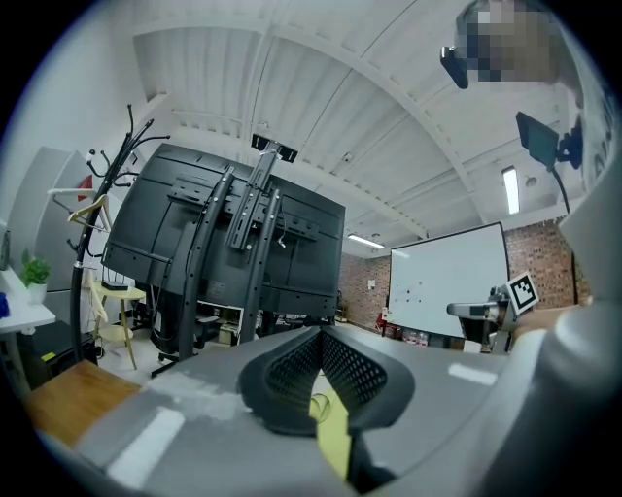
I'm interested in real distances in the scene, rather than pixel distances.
The Euclidean distance from pixel (x=284, y=269) to pixel (x=291, y=223) measures 0.21 m.
From the viewpoint of this photo, pixel (x=305, y=320) is 2.57 m away.
The vector from pixel (x=305, y=320) to pixel (x=356, y=278) has a length of 3.07 m.
Of pixel (x=356, y=278) and pixel (x=369, y=203), the camera is farther from pixel (x=356, y=278).
Out of pixel (x=291, y=223) and pixel (x=422, y=235), closest to the camera is pixel (x=291, y=223).
The real-world distance between pixel (x=386, y=276) and pixel (x=422, y=235) is approximately 1.54 m.
Out of pixel (x=386, y=276) and pixel (x=284, y=269), closest to the camera is pixel (x=284, y=269).
